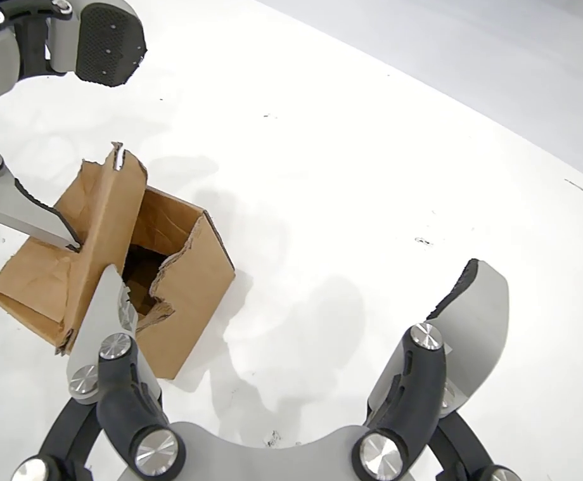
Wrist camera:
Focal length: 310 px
[request] What's the camera's distance to point [267, 170]?
[reply] The photo places point [267, 170] at a depth of 10.1 in.
[request] Give me the depth of point [457, 402].
[reply] From the lens, point [457, 402] is about 3.0 in away.
[request] Compare the depth of point [575, 28] and point [310, 357]. Which is farther?
[reply] Between point [575, 28] and point [310, 357], the more distant from the lens is point [575, 28].
[request] closer one? point [137, 277] / point [265, 61]
[reply] Measured from the camera, the closer of point [137, 277] and point [265, 61] is point [137, 277].
[request] Checking: how far is point [442, 67] from my camera right now?
[reply] Point [442, 67] is at a depth of 50.7 in.
[request] Taking depth into account, what's the distance between point [575, 28] and point [265, 61]?
[reply] Point [575, 28] and point [265, 61] are 78.9 in apart.
